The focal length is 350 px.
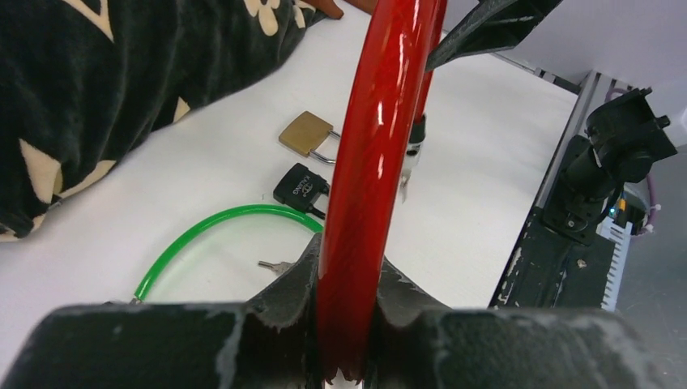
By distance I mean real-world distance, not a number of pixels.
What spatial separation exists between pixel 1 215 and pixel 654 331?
72.5 centimetres

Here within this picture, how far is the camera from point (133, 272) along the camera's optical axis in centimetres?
39.2

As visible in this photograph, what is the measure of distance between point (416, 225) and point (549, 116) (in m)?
0.34

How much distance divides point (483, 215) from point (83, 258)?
49.6 cm

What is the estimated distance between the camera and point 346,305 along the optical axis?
80 mm

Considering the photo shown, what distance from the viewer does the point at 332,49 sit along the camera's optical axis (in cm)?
63.5

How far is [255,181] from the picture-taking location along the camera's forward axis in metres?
0.47

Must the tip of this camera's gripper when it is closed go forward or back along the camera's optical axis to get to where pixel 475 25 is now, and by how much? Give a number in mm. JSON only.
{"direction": "forward", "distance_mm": 39}

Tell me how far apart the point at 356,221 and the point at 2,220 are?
1.448 feet

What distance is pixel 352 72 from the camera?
607mm

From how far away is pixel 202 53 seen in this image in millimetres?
470

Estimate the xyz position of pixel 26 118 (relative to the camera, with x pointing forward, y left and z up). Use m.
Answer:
(0.340, 0.316, 0.075)

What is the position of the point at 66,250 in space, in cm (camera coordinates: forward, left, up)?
(39.7, 32.4, -6.3)

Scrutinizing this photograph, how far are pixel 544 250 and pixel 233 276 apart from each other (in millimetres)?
394

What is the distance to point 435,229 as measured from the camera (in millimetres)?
459

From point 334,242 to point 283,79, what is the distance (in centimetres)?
55.0

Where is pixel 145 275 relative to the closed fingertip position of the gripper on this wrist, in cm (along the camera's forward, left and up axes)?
(24.2, 22.7, -7.1)

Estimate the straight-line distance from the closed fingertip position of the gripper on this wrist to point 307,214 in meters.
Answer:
0.30

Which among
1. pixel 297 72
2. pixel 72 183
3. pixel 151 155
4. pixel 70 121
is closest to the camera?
pixel 70 121

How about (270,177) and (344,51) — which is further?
(344,51)

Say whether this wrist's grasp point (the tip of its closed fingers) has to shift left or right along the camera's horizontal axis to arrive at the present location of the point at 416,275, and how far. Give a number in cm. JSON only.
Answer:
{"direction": "right", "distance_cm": 8.4}

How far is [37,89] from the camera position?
34.2 centimetres

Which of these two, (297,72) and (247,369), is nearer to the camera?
(247,369)

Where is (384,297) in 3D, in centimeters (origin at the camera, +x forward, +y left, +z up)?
(8.3, -0.8, -2.4)

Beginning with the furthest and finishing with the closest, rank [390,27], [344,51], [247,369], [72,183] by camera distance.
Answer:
[344,51] → [72,183] → [390,27] → [247,369]

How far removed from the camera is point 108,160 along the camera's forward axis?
0.44 meters
